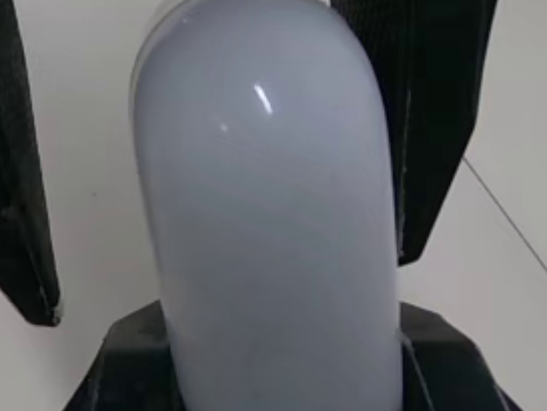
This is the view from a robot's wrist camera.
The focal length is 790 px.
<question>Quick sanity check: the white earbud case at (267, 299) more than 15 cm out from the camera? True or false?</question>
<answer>False.</answer>
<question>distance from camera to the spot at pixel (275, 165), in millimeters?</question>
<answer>61 mm.</answer>
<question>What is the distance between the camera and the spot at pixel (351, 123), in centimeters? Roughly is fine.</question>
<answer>6 cm.</answer>
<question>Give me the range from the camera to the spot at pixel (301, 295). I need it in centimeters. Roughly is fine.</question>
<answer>6 cm.</answer>
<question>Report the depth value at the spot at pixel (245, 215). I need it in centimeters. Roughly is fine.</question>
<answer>6 cm.</answer>
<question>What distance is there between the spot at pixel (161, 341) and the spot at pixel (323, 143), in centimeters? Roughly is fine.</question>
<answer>3 cm.</answer>
